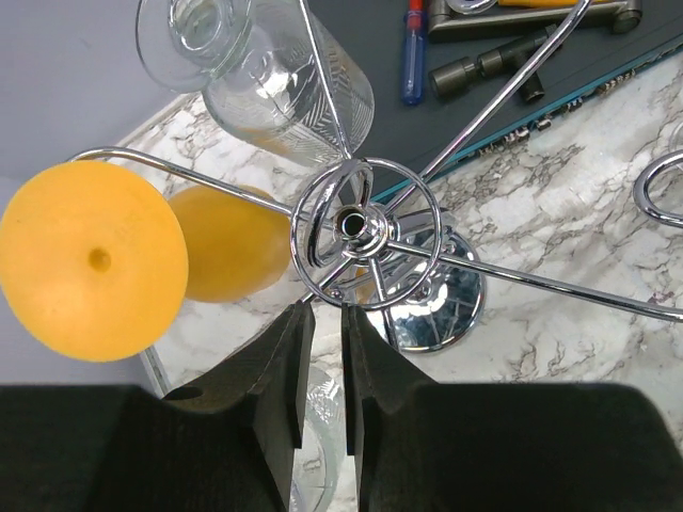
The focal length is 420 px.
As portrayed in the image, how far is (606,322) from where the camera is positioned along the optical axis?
1.365 ft

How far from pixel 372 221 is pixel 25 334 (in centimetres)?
47.3

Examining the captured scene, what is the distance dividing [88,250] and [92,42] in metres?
0.411

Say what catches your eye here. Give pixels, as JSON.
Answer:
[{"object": "orange wine glass", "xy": [229, 240]}, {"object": "chrome wine glass rack", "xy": [352, 224]}]

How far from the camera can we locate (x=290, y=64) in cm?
17.7

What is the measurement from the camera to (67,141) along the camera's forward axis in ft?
1.778

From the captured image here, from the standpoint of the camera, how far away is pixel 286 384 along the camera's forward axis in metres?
0.104

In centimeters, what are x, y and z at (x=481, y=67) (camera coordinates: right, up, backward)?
(13.5, 19.1, -41.0)

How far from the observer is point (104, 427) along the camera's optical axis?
3.3 cm

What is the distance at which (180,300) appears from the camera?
154 mm

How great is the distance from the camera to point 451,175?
0.467m

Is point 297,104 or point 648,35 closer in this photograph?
point 297,104

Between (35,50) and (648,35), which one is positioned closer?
(648,35)

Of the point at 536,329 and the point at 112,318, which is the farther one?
the point at 536,329

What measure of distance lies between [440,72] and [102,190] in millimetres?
350

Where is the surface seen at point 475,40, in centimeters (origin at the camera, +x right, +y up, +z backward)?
(13.6, 23.0, -43.1)

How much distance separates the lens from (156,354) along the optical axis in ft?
1.730

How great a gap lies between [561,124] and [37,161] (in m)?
0.648
